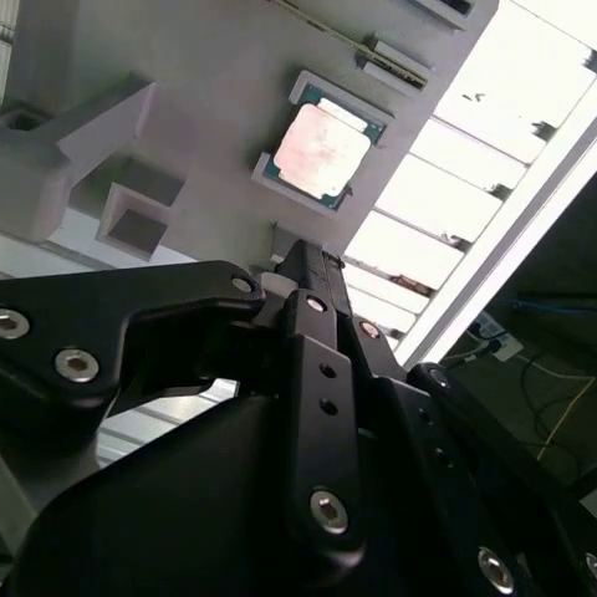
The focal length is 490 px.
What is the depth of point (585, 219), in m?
1.136
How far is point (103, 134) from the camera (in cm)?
21.5
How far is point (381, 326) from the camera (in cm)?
35.6
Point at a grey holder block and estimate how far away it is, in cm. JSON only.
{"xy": [136, 217], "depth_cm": 30.0}
